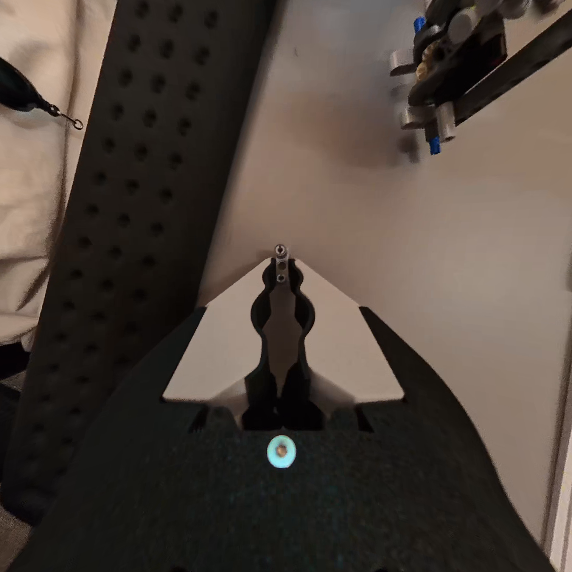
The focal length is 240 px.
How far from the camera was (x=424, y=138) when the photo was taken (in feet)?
0.490

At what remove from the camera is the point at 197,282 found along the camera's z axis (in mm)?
160

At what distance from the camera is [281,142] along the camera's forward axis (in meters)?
0.160

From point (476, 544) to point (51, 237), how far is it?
0.254 metres

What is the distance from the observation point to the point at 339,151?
0.510 ft

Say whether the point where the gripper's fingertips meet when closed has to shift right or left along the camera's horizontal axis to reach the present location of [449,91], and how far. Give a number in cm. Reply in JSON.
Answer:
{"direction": "right", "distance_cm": 7.8}

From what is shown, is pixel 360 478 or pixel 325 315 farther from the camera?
pixel 325 315

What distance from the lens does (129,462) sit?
0.168ft

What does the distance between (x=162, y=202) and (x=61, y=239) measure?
7.4 centimetres

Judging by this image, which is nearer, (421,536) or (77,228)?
(421,536)

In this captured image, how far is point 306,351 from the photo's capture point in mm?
77

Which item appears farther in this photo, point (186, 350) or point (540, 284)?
point (540, 284)

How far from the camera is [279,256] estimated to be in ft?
0.505

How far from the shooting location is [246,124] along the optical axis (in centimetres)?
16.3

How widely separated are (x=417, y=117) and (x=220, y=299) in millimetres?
142

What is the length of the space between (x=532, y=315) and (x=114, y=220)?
26.2 cm

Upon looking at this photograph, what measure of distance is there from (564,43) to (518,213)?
8.6 centimetres

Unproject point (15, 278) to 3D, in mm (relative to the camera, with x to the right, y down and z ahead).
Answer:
(-202, -5, 179)

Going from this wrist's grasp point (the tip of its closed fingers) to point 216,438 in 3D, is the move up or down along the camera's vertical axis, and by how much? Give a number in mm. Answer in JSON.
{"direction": "down", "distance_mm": 48}

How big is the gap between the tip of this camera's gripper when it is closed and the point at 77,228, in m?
0.136

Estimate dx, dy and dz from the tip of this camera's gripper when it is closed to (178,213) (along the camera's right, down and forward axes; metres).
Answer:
(-0.066, -0.029, -0.005)

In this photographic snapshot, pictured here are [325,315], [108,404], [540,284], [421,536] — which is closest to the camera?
[421,536]

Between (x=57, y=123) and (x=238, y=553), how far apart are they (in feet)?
0.818

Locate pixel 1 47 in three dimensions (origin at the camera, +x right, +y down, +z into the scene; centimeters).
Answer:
(-17.0, -14.2, 14.3)

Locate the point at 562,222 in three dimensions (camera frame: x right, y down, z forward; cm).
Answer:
(16.1, -3.7, 14.0)

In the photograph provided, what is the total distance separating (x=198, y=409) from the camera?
0.061 metres

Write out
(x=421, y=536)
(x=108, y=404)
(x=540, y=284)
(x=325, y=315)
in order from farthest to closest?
1. (x=540, y=284)
2. (x=325, y=315)
3. (x=108, y=404)
4. (x=421, y=536)
